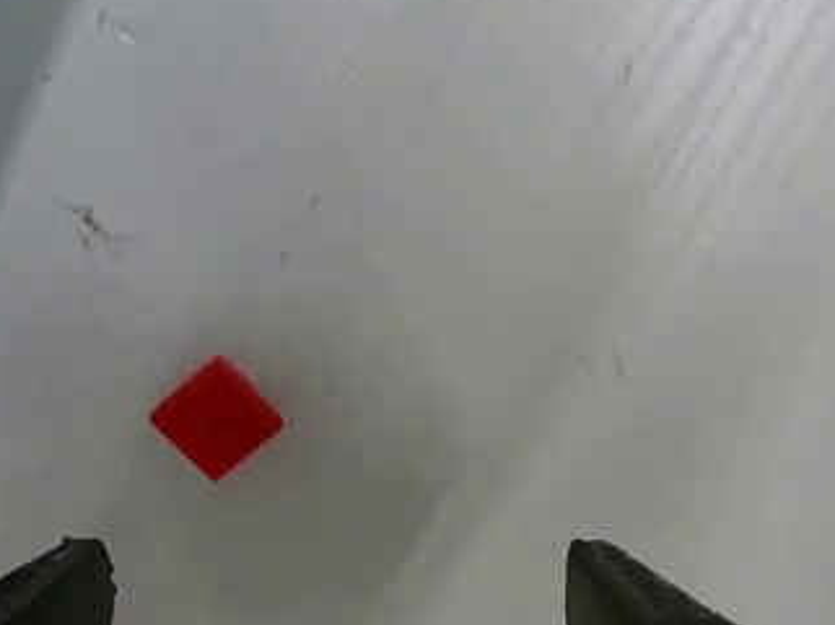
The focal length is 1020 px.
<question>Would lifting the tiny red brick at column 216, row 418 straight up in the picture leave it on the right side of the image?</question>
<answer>no</answer>
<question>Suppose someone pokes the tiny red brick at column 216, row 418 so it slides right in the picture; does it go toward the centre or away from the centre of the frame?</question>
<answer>toward the centre</answer>
